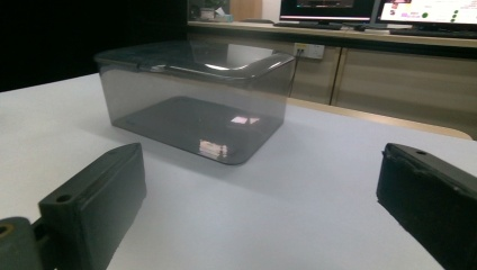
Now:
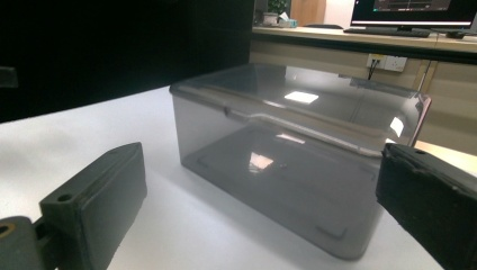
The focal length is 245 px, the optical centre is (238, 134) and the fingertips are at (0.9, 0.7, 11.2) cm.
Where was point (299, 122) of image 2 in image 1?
[190, 67]
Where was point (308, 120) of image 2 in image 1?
[197, 66]
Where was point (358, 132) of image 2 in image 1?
[230, 70]
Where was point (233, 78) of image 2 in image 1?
[150, 47]
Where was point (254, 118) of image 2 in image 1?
[156, 67]
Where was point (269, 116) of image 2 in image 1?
[167, 66]
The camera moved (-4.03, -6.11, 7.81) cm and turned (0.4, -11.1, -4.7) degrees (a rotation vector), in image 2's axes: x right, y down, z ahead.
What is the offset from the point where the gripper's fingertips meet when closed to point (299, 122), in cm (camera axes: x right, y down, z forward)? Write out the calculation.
In image 1: (190, 67)
Lens distortion: small
Without the rotation = (190, 67) rotated by (-0.4, 11.1, 4.7) degrees = (244, 68)
Shift in x = 244 - 299 = -55 px
Pixels from centre = 244 - 238 = 6 px
Depth = (focal length · move right - pixels from centre · move ahead) / shift = (245 · (-4.03) - 6 · 7.81) / (-55) = (-987.35 - 46.86) / (-55) = -1034.21 / (-55) = 18.8 cm
Right of the camera = (x - centre x) · depth / focal length = (299 - 238) · 18.8 / 245 = 4.7 cm
Down from the camera = (y - centre y) · depth / focal length = (122 - 134) · 18.8 / 245 = -0.9 cm
Offset = (right, down, depth) - fingertips = (4.7, -0.9, 18.8) - (0.9, 0.7, 11.2) = (3.8, -1.6, 7.6) cm
If I closed now, would that point be between the fingertips? no
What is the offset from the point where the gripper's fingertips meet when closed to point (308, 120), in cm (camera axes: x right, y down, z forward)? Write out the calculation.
In image 1: (197, 66)
Lens distortion: small
Without the rotation = (197, 66) rotated by (-0.4, 11.1, 4.7) degrees = (250, 67)
Shift in x = 250 - 308 = -58 px
Pixels from centre = 250 - 238 = 12 px
Depth = (focal length · move right - pixels from centre · move ahead) / shift = (245 · (-4.03) - 12 · 7.81) / (-58) = (-987.35 - 93.72) / (-58) = -1081.07 / (-58) = 18.6 cm
Right of the camera = (x - centre x) · depth / focal length = (308 - 238) · 18.6 / 245 = 5.3 cm
Down from the camera = (y - centre y) · depth / focal length = (120 - 134) · 18.6 / 245 = -1.1 cm
Offset = (right, down, depth) - fingertips = (5.3, -1.1, 18.6) - (0.9, 0.7, 11.2) = (4.4, -1.8, 7.4) cm
If I closed now, would that point be between the fingertips? no
